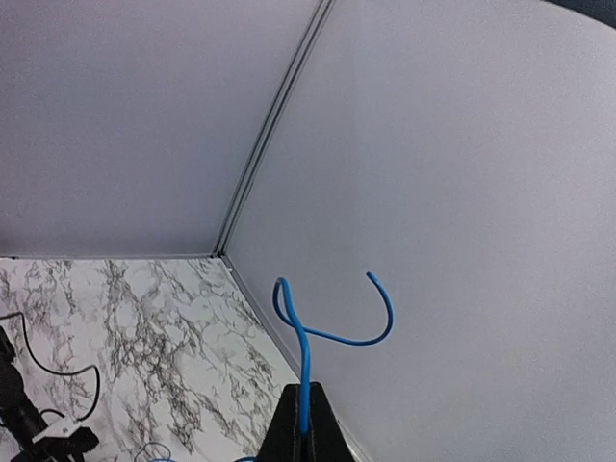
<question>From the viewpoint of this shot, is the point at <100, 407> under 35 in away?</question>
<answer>yes</answer>
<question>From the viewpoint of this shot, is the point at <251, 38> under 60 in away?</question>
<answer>yes</answer>
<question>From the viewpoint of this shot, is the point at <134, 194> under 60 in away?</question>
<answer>yes</answer>
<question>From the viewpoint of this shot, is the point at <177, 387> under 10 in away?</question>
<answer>no</answer>
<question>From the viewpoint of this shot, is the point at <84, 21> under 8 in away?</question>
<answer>no</answer>
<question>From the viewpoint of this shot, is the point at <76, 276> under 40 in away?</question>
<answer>yes</answer>
